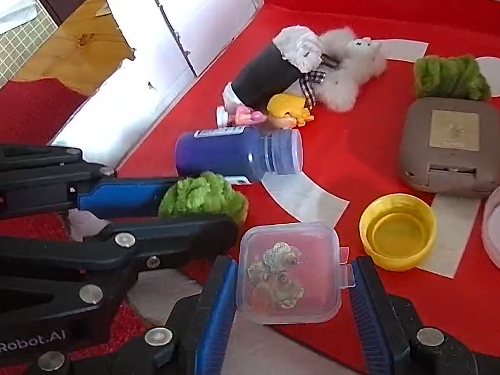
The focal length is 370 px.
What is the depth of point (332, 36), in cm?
20.4
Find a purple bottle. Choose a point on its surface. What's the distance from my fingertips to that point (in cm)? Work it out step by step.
Where the fingertips would meet: pixel (293, 274), depth ≈ 12.9 cm
Purple bottle: pixel (242, 155), depth ≈ 15.8 cm
Ahead = object depth - fingertip depth = 15.8 - 12.9 = 2.9 cm
Right of the fingertips ≈ -2.2 cm
Down from the fingertips ≈ -4.4 cm
Total distance = √(ahead² + right² + down²) = √(2.9² + (-2.2)² + (-4.4)²) = 5.7 cm
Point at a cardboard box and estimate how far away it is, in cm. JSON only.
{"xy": [186, 18], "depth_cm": 22.3}
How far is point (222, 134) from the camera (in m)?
0.16
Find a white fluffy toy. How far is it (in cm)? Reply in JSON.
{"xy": [358, 58], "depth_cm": 19.0}
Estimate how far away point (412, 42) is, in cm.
20.8
